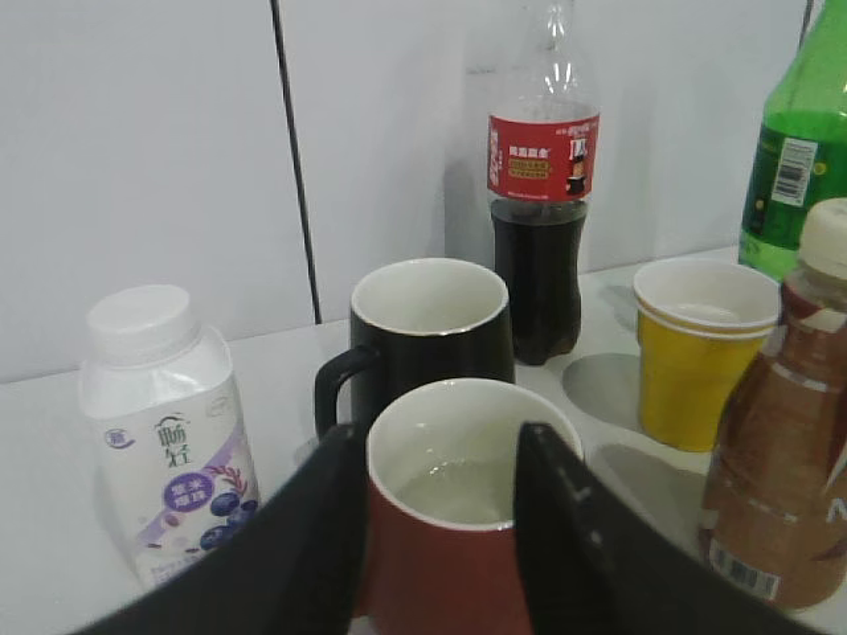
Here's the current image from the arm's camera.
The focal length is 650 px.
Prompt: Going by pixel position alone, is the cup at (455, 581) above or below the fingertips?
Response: below

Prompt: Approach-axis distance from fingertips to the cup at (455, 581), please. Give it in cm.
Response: 5.2 cm

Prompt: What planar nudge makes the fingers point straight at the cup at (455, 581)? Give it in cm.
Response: 0.6 cm right, then 7.3 cm down

